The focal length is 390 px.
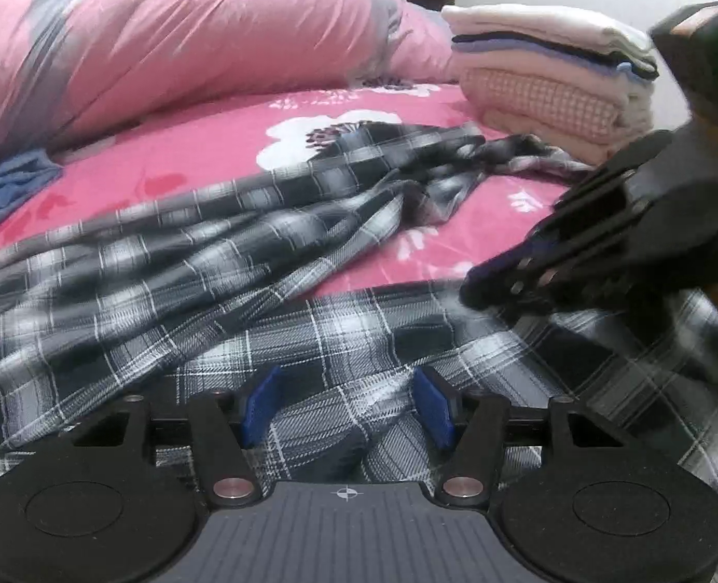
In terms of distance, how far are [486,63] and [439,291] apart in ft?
1.61

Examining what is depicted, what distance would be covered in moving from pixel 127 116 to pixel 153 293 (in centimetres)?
47.0

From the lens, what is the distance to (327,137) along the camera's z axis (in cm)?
43.5

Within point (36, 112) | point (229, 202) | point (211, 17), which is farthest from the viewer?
point (211, 17)

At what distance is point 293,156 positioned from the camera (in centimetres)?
38.8

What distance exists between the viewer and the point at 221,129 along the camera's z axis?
463mm

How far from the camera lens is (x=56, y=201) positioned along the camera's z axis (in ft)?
1.04

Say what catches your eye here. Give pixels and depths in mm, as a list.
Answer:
- plaid garment (192, 265): 212 mm
- rolled quilt (166, 42): 415 mm

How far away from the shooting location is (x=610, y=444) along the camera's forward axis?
7.1 centimetres

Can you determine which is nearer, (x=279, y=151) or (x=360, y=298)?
(x=360, y=298)

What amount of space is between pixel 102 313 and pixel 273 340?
9.4 centimetres

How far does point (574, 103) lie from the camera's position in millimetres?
418

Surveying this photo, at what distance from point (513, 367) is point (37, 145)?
2.076ft

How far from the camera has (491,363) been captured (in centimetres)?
15.6

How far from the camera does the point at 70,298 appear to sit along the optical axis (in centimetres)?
17.5

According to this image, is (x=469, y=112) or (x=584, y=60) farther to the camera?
(x=469, y=112)

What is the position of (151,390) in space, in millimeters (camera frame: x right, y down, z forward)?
(-87, 42, 143)

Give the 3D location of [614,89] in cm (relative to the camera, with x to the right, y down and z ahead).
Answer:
(32.4, -25.1, 36.1)
